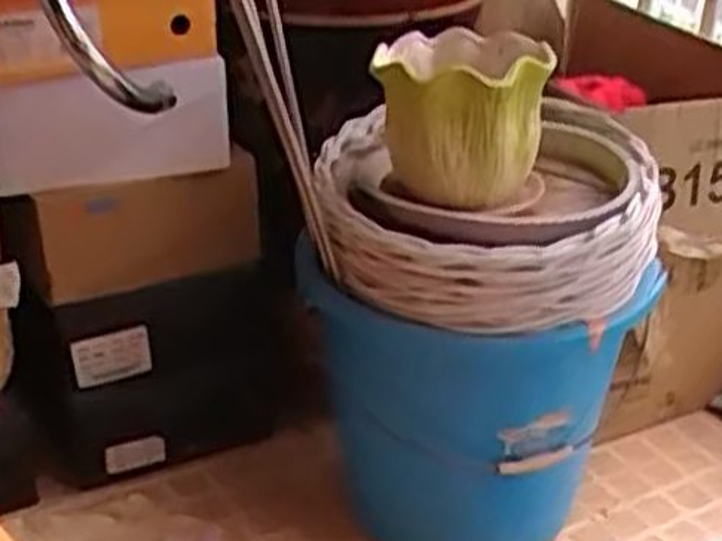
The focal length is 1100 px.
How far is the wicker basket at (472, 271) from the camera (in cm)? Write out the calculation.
Edge pixels: (316, 203), (663, 203)
True size ≈ 32.5 cm
Size in pixels = 663 − 316 = 347 px
Depth = focal length × true size / size in pixels = 1100 × 32.5 / 347 = 103.0 cm
